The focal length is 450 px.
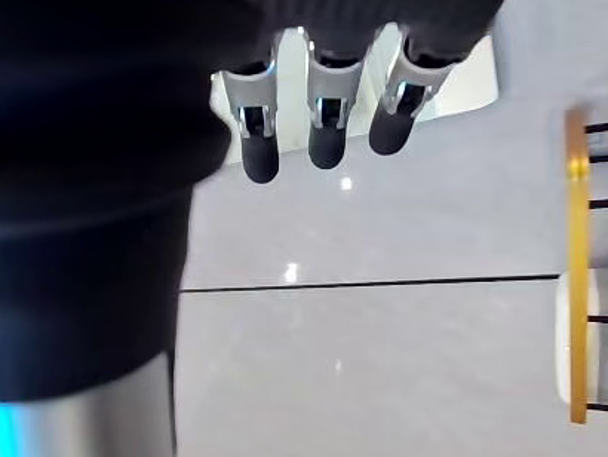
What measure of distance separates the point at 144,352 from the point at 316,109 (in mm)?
120

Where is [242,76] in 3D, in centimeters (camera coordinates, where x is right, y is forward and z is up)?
(-1.7, 12.6, 4.1)

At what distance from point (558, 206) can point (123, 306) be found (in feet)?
1.593

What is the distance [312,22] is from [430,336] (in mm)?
581

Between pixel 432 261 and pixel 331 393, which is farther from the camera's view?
pixel 331 393

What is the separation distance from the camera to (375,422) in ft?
2.368

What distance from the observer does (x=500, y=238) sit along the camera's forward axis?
0.500 metres

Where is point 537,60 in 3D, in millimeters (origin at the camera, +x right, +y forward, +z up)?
(202, 414, 144)

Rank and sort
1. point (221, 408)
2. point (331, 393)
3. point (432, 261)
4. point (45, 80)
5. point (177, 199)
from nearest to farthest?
point (45, 80), point (177, 199), point (432, 261), point (331, 393), point (221, 408)

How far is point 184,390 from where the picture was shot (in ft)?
2.884

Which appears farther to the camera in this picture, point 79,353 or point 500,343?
point 500,343

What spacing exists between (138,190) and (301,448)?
35.16 inches

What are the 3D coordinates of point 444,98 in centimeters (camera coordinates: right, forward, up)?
(13.6, 45.6, 12.4)

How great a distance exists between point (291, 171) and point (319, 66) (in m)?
0.410

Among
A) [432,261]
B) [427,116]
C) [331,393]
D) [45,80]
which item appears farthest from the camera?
[331,393]

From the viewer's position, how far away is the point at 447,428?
67.0cm

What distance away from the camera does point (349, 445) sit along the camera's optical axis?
0.778m

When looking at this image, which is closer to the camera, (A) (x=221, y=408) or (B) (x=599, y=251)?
(B) (x=599, y=251)

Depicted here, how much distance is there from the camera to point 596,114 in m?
0.417

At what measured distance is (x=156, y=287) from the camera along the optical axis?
0.240 feet

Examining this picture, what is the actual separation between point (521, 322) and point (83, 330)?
22.33 inches

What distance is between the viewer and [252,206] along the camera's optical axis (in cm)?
59.5

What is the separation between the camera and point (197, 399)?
34.52 inches
